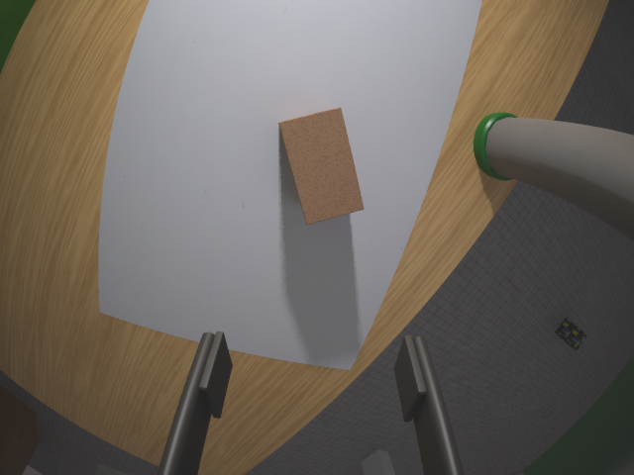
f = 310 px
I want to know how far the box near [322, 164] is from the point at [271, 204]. ~10.3 centimetres
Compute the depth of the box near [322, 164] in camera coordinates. ~26.7 centimetres
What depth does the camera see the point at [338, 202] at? ~28.0 centimetres
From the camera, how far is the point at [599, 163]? ~15.9 centimetres
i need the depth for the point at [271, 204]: ~34.9 centimetres
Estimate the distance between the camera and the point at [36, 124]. ~27.2 centimetres
